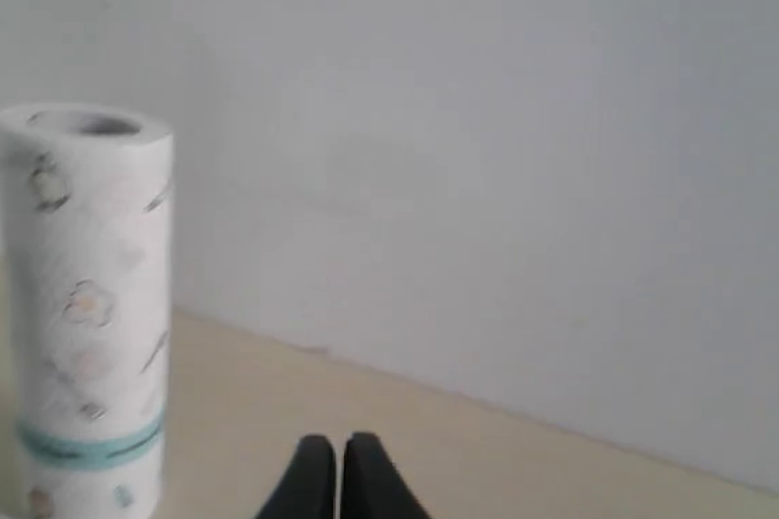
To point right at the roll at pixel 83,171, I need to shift 0.104 m left and 0.025 m up.
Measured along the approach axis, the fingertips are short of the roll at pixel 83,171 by 0.179 m.
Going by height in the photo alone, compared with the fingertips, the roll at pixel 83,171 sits higher.
